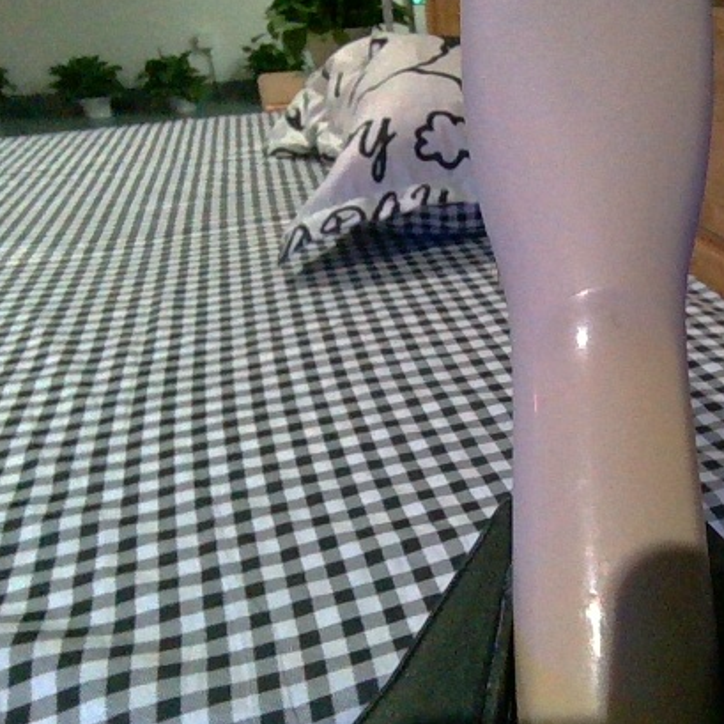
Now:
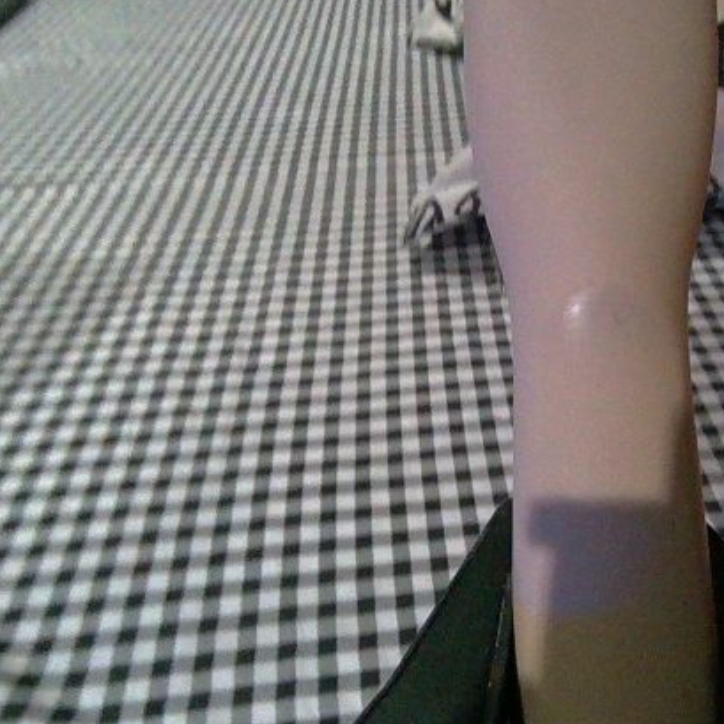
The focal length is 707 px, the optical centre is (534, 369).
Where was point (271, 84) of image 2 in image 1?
[138, 188]
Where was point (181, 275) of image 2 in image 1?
[68, 313]
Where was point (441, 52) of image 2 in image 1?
[296, 155]
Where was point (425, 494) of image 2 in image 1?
[319, 415]
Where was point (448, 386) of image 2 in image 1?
[330, 351]
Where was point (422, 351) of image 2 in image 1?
[304, 333]
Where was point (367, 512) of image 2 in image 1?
[268, 432]
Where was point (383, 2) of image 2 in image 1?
[235, 131]
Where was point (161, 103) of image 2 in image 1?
[29, 209]
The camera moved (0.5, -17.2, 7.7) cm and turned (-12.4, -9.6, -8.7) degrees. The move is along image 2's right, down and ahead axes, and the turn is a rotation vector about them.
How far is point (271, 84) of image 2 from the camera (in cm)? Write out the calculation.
In image 1: (138, 188)
Lens distortion: small
With the camera's turn undone = (138, 188) rotated by (12.4, 9.6, 8.7) degrees = (297, -18)
Parallax in y = -18 - 84 = -102 px
Pixels from centre = -18 - 369 = -387 px
Depth = (focal length * move down - pixels from centre * move ahead) / parallax = (707 * (-17.2) - (-387) * 7.7) / (-102) = (-12160.4 - (-2979.9)) / (-102) = -9180.5 / (-102) = 90.0 cm
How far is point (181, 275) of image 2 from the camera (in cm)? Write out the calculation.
In image 1: (68, 313)
Lens distortion: small
With the camera's turn undone = (68, 313) rotated by (12.4, 9.6, 8.7) degrees = (228, 107)
Parallax in y = 107 - 275 = -168 px
Pixels from centre = 107 - 369 = -262 px
Depth = (focal length * move down - pixels from centre * move ahead) / parallax = (707 * (-17.2) - (-262) * 7.7) / (-168) = (-12160.4 - (-2017.4)) / (-168) = -10143 / (-168) = 60.4 cm
